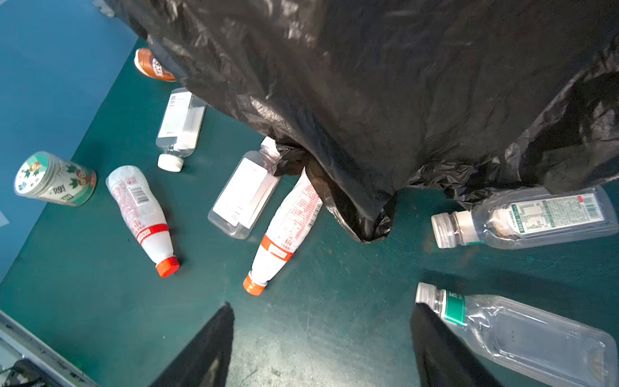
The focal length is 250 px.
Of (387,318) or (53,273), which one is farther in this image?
(53,273)

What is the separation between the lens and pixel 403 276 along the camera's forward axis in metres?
0.33

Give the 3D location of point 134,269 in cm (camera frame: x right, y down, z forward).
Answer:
(-31.0, 12.4, 44.9)

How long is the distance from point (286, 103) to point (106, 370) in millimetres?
519

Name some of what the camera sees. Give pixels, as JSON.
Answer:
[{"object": "clear green-labelled bottle", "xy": [523, 341]}]

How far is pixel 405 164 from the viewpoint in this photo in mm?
196

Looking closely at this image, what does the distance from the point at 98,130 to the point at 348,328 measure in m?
0.69

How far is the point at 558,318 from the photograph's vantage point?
235mm

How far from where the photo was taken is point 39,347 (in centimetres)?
45.7

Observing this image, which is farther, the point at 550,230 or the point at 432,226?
the point at 432,226

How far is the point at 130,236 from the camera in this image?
474 millimetres

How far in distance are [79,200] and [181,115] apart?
28.6 centimetres

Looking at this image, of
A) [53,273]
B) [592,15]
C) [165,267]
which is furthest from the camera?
[53,273]

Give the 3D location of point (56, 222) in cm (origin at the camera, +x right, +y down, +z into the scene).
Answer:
(-53.9, 5.7, 53.8)

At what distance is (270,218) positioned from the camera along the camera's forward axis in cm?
40.4

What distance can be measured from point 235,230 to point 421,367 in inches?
12.58

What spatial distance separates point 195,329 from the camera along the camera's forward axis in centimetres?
38.8

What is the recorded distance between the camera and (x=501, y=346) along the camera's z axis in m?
0.24
